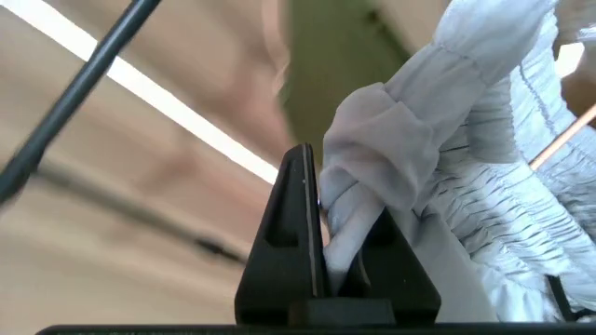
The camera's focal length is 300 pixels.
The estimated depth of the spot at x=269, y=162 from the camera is 80.4cm.
